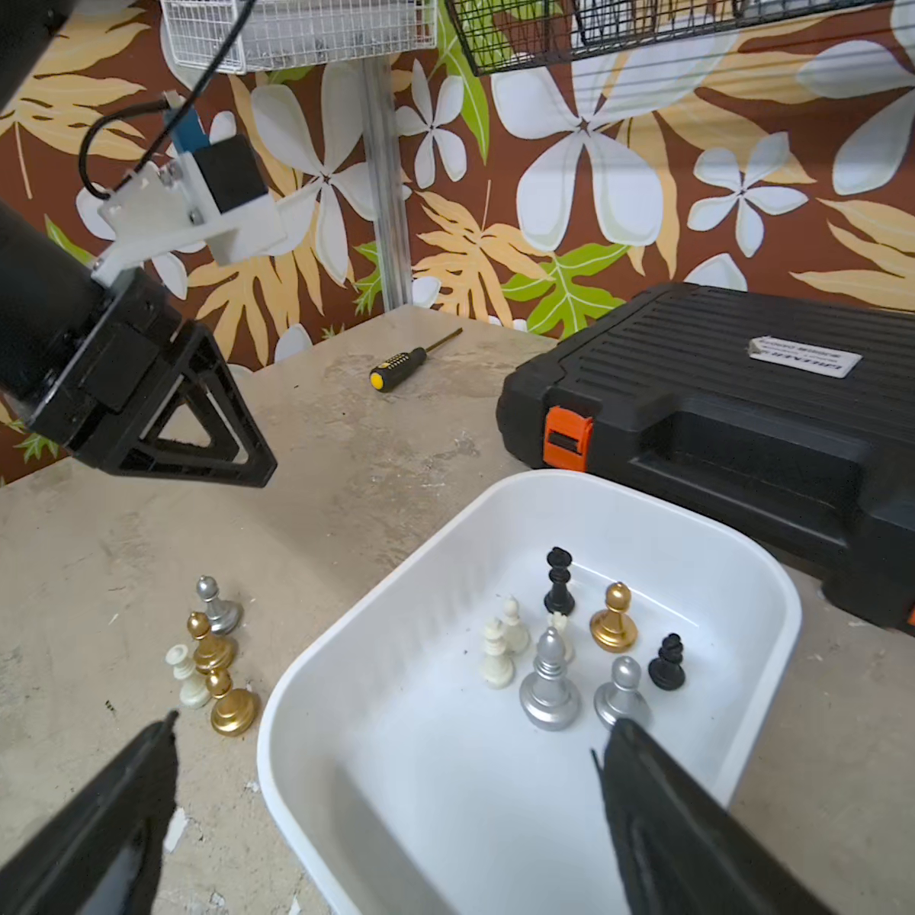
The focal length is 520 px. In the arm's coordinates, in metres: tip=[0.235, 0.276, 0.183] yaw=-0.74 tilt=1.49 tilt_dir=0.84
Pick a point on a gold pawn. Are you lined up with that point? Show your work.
Gold pawn: at (611, 624)
Spot straight below the gripper: below the picture
Offset right in the picture ≈ 0.108 m
Offset up in the picture ≈ 0.152 m
Picture right, in the arm's axes = (cos(yaw), sin(yaw)) = (cos(-0.74), sin(-0.74)) = (0.738, -0.674)
Picture up, in the arm's axes = (-sin(yaw), cos(yaw)) = (0.674, 0.738)
Move = offset right × picture right + offset up × picture up = 0.108 × (0.738, -0.674) + 0.152 × (0.674, 0.738) = (0.182, 0.039) m
New position = tip + move = (0.235, 0.276) + (0.182, 0.039) = (0.417, 0.315) m
Length of the move = √(0.182² + 0.039²) = 0.186 m
Lined up (within 0.02 m)? 0.186 ≥ 0.02, so no
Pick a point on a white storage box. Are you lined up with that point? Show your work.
White storage box: at (438, 808)
Spot straight below the gripper: below the picture
Offset right in the picture ≈ 0.001 m
Offset up in the picture ≈ 0.074 m
Picture right, in the arm's axes = (cos(yaw), sin(yaw)) = (cos(-0.74), sin(-0.74)) = (0.738, -0.674)
Picture up, in the arm's axes = (-sin(yaw), cos(yaw)) = (0.674, 0.738)
Move = offset right × picture right + offset up × picture up = 0.001 × (0.738, -0.674) + 0.074 × (0.674, 0.738) = (0.051, 0.054) m
New position = tip + move = (0.235, 0.276) + (0.051, 0.054) = (0.286, 0.330) m
Length of the move = √(0.051² + 0.054²) = 0.074 m
Lined up (within 0.02 m)? 0.074 ≥ 0.02, so no
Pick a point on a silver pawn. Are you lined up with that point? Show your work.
Silver pawn: at (550, 694)
Spot straight below the gripper: below the picture
Offset right in the picture ≈ 0.063 m
Offset up in the picture ≈ 0.110 m
Picture right, in the arm's axes = (cos(yaw), sin(yaw)) = (cos(-0.74), sin(-0.74)) = (0.738, -0.674)
Picture up, in the arm's axes = (-sin(yaw), cos(yaw)) = (0.674, 0.738)
Move = offset right × picture right + offset up × picture up = 0.063 × (0.738, -0.674) + 0.110 × (0.674, 0.738) = (0.121, 0.039) m
New position = tip + move = (0.235, 0.276) + (0.121, 0.039) = (0.356, 0.315) m
Length of the move = √(0.121² + 0.039²) = 0.127 m
Lined up (within 0.02 m)? 0.127 ≥ 0.02, so no
